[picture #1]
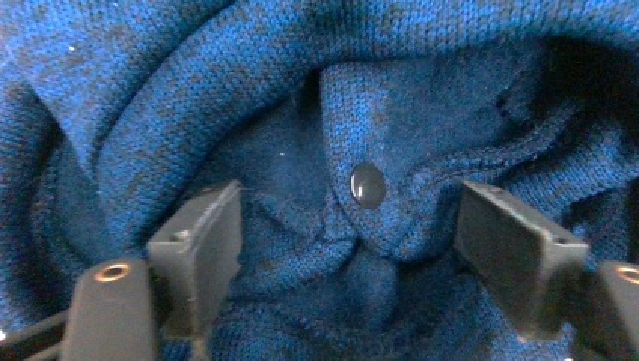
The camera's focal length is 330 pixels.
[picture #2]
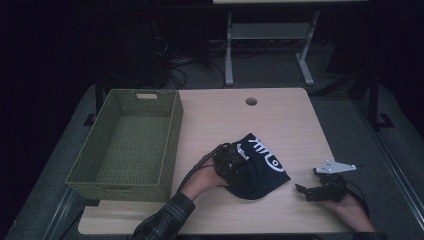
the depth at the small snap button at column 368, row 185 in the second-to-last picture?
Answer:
3.8 inches, roughly.
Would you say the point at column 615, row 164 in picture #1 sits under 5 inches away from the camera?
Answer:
Yes
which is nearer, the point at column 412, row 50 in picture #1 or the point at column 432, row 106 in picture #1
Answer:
The point at column 412, row 50 in picture #1 is closest.
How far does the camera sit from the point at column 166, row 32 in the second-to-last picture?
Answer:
About 2.9 inches.
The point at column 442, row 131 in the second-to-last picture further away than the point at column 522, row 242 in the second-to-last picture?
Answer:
Yes
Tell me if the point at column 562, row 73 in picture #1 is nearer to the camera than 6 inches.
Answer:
Yes
